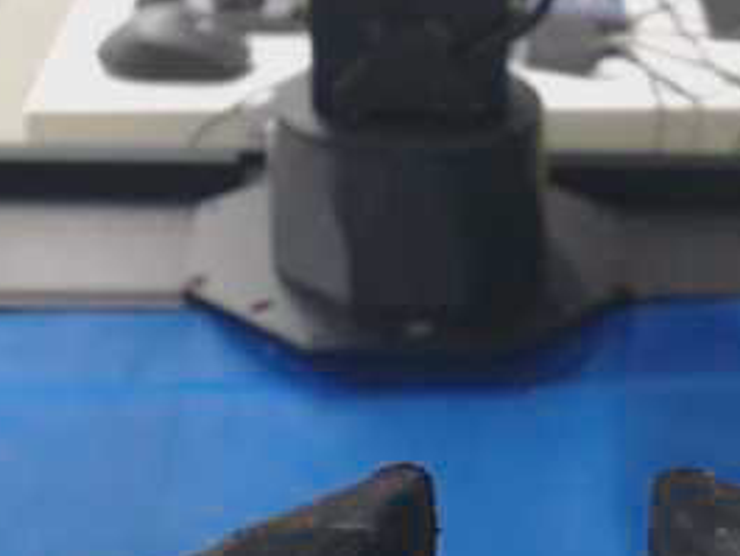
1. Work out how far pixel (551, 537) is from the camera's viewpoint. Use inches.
16.4 inches
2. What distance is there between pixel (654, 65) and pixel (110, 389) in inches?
17.8 inches
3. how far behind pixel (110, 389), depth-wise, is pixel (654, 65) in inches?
15.0 inches
